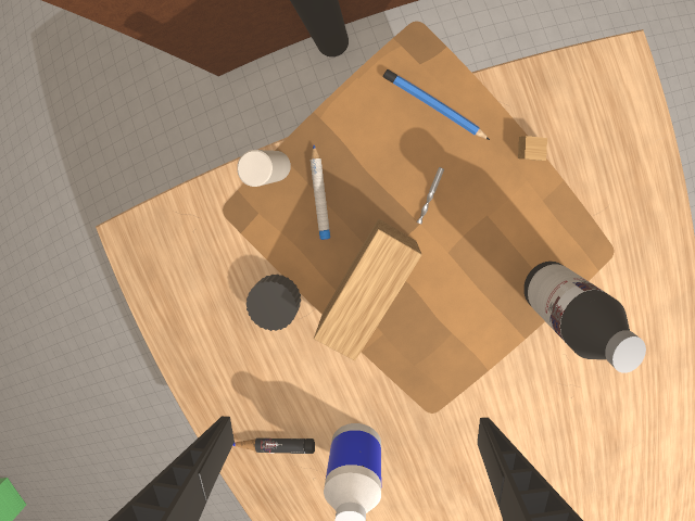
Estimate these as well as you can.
distance the pencil near column 434, row 103 to the cap near column 274, row 302 (inches):
10
distance between the bottle near column 583, row 316 and the block near column 367, row 290 (inches):
7
proximity winner pixel column 478, row 67 vs the cylinder near column 263, row 167:
cylinder near column 263, row 167
the pen near column 319, row 195 distance from pixel column 130, row 153 (inches):
43
the pen near column 319, row 195 depth from viewpoint (inches):
18
greater camera distance (the pencil near column 434, row 103, the bottle near column 583, row 316):
pencil
the cap near column 274, row 302 observed depth (inches):
18
est. distance pixel column 177, row 417 to the cylinder near column 263, row 167 (inches):
54
